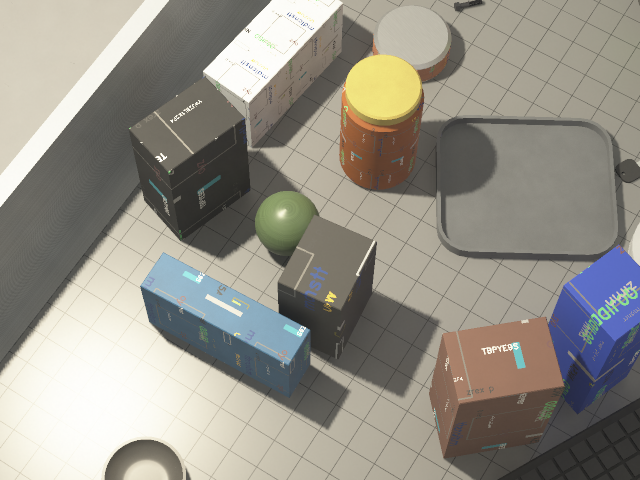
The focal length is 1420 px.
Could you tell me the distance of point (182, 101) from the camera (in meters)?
1.377

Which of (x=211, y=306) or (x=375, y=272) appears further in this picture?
(x=375, y=272)

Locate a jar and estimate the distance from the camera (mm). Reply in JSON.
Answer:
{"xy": [380, 121], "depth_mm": 1381}

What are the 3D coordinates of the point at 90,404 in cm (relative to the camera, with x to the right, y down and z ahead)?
(-22.5, 16.2, 139.9)

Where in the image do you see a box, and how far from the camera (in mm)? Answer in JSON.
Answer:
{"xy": [227, 324], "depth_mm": 1340}

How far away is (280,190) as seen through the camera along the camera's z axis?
59.25 inches

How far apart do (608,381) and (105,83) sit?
1.840 feet

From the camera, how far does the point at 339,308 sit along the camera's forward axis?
1310 mm

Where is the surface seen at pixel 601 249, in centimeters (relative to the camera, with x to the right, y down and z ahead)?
(28.9, 1.0, 146.3)

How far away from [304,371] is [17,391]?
28.3 cm

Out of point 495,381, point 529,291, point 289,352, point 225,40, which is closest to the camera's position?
point 495,381

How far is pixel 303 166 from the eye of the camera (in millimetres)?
1518

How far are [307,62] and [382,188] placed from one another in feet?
0.514

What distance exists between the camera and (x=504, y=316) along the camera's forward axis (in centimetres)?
144.4

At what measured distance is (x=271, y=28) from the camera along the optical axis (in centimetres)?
148.2

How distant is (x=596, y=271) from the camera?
1.255 meters

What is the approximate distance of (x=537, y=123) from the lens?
153.7 centimetres

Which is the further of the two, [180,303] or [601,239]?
[601,239]

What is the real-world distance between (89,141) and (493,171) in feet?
1.400
